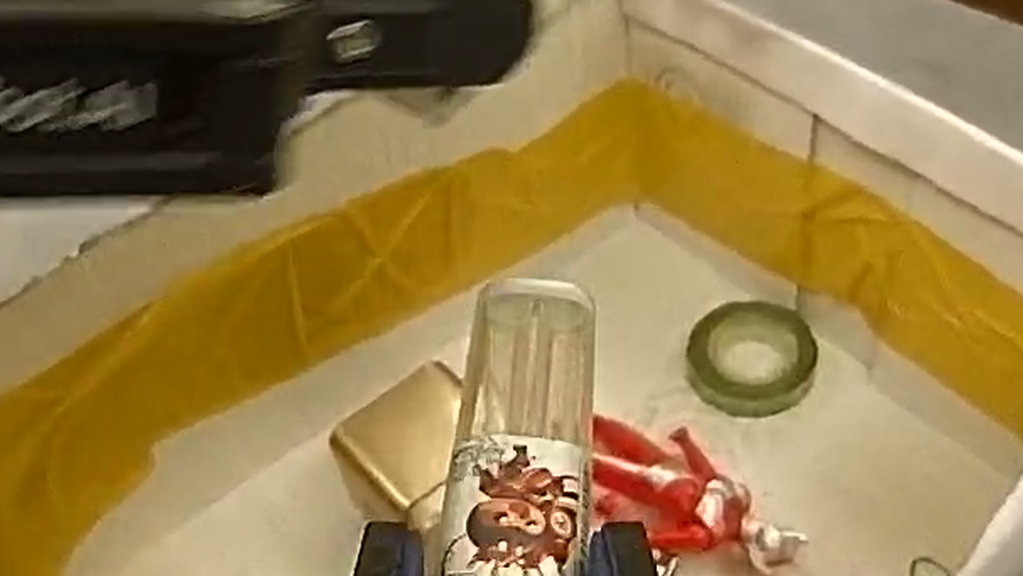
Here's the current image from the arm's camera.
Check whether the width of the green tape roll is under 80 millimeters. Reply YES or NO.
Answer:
YES.
